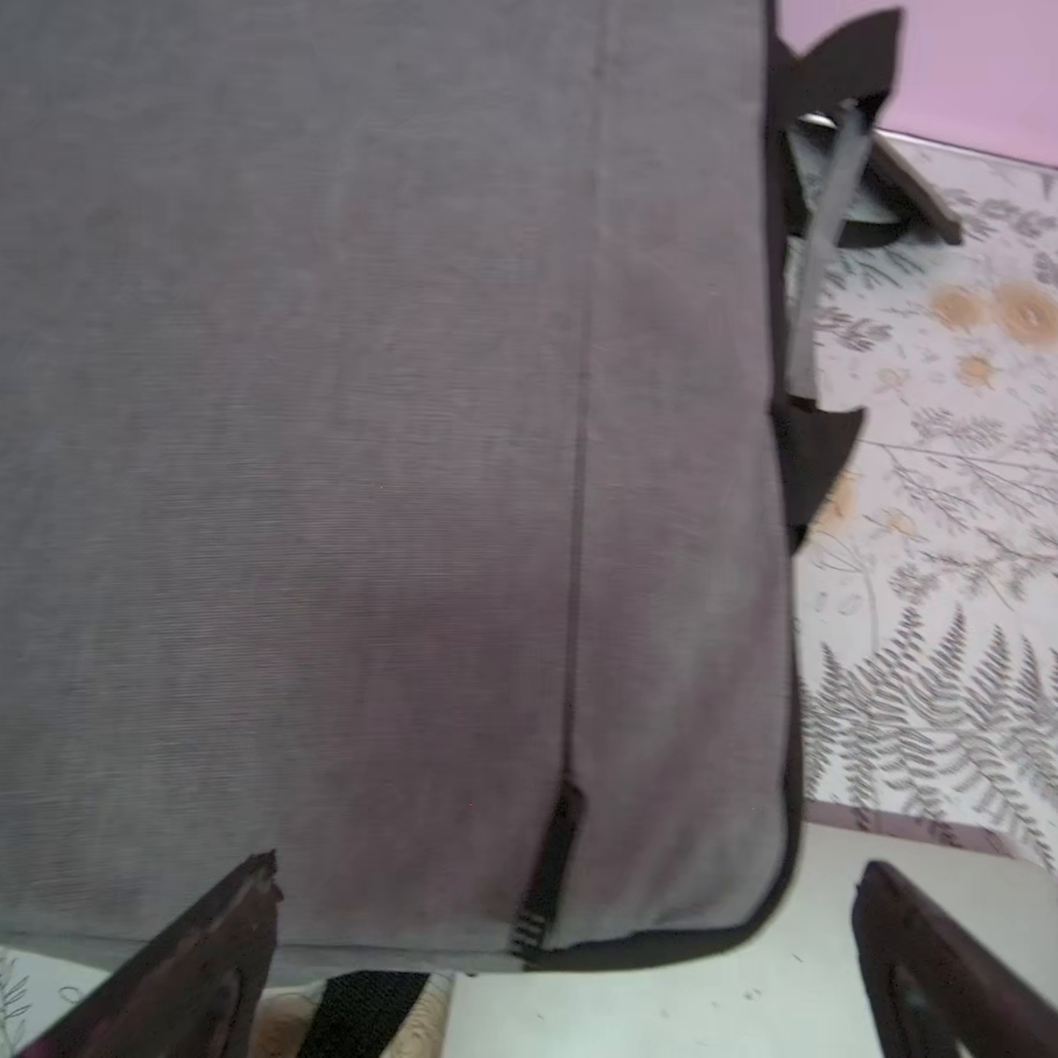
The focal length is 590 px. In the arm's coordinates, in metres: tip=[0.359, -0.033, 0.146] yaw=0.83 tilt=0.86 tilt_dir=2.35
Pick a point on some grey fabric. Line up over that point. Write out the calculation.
Grey fabric: at (261, 446)
Where the gripper would land: (566, 849)
Error right in the image ≈ -0.081 m
Error up in the image ≈ 0.089 m
Image right, in the arm's axes = (cos(yaw), sin(yaw)) = (cos(0.83), sin(0.83)) = (0.675, 0.738)
Image up, in the arm's axes = (-sin(yaw), cos(yaw)) = (-0.738, 0.675)
Move = error right × image right + error up × image up = -0.081 × (0.675, 0.738) + 0.089 × (-0.738, 0.675) = (-0.120, 0.000) m
Target = tip + move = (0.359, -0.033) + (-0.120, 0.000) = (0.239, -0.033) m
Length of the move = √((-0.120)² + 0.000²) = 0.120 m
Lined up before moving (within 0.02 m)? 0.120 ≥ 0.02, so no
